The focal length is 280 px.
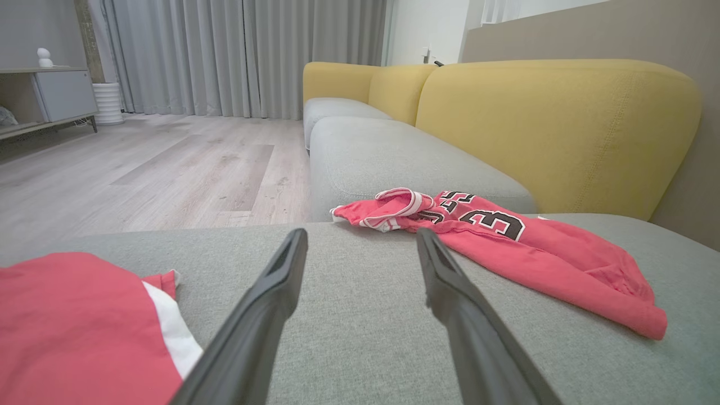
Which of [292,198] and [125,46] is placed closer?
[292,198]

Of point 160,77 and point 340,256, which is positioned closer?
point 340,256

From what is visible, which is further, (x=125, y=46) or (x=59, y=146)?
(x=125, y=46)

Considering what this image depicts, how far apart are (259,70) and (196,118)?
2.854 feet

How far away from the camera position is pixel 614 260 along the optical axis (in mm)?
294

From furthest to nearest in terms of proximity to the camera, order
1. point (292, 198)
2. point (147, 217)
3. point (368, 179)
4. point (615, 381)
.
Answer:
1. point (292, 198)
2. point (147, 217)
3. point (368, 179)
4. point (615, 381)

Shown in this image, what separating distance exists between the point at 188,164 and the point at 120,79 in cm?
220.1

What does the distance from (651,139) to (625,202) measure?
0.158 m

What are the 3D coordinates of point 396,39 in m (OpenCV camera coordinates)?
(0.368, -1.774, 2.735)

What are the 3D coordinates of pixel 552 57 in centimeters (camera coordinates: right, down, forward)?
(76.4, -63.0, 105.7)

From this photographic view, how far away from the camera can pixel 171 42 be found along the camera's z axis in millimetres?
2757

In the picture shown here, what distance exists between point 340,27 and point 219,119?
1683mm

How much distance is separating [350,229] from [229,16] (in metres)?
3.447

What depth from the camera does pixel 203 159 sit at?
5.688 feet

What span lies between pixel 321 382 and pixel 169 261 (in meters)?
0.218

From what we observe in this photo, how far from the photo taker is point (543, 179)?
739mm

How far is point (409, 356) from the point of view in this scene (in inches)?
8.07

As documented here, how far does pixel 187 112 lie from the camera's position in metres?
3.069

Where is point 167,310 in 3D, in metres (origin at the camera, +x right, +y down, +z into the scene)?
(-0.140, 0.069, 0.197)

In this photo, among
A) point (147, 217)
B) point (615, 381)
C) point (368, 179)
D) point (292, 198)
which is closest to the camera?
point (615, 381)

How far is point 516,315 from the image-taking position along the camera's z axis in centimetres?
25.0

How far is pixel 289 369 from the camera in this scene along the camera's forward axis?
0.190 meters

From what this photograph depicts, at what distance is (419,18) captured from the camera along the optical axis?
86.04 inches
